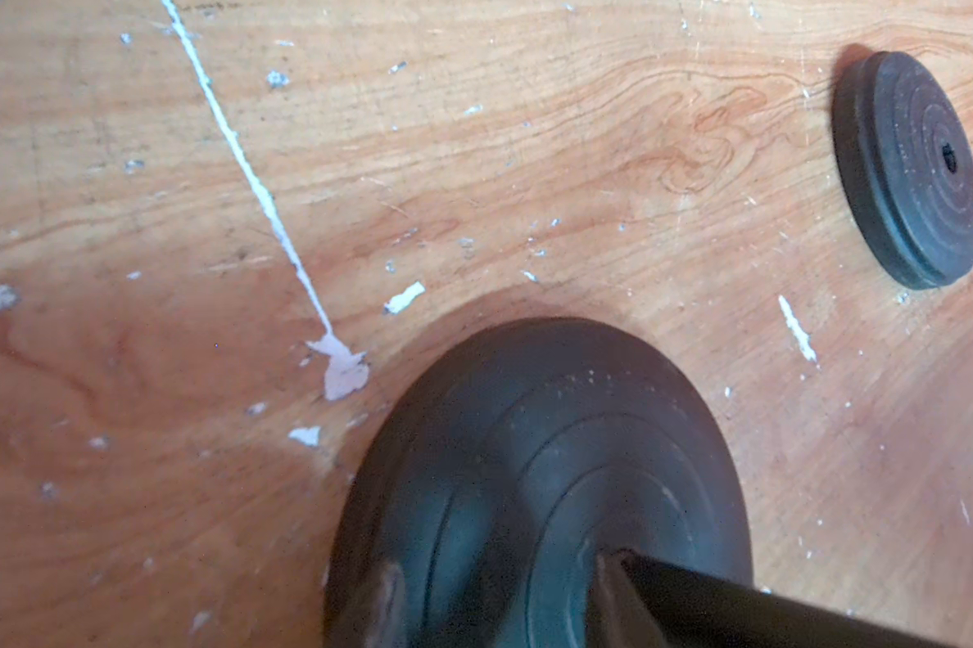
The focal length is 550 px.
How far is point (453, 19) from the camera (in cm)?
14.4
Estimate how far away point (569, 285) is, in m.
0.149
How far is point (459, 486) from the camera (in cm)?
10.3
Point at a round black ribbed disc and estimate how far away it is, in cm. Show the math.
Position in the image: (905, 159)
Edges: (870, 56), (944, 285)
Size in the image = sqrt((944 - 870)^2 + (285 - 56)^2) = 241 px
True size ≈ 10.3 cm
Distance = focal length * true size / size in the image = 550 * 10.3 / 241 = 23.5 cm
